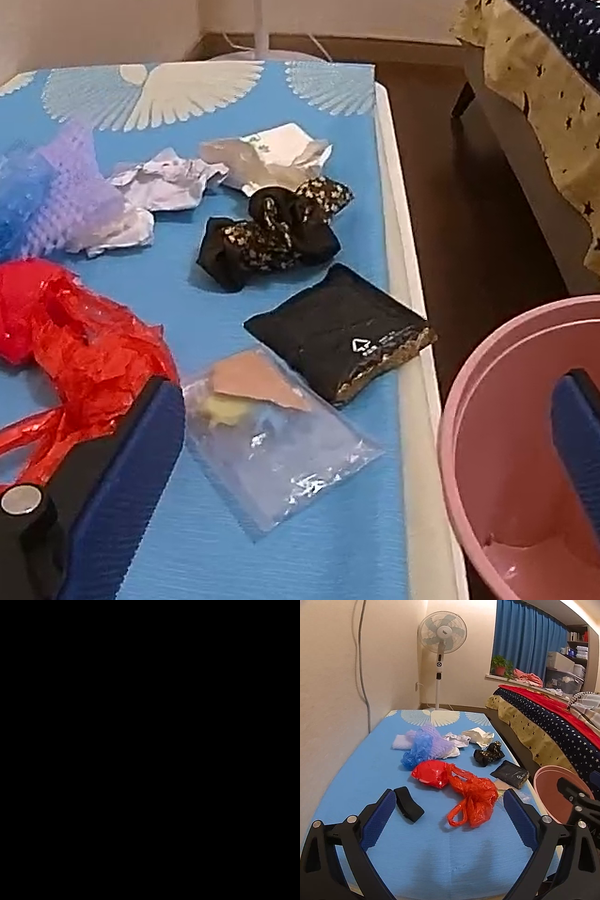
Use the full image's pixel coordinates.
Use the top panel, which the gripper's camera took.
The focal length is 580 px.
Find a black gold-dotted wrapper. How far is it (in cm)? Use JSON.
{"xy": [274, 232], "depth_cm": 33.5}
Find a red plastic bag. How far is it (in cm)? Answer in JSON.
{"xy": [67, 344], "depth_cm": 25.7}
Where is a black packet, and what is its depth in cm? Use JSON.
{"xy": [340, 335], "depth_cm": 30.3}
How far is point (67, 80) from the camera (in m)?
0.60
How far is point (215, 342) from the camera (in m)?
0.30
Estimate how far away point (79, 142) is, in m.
0.39
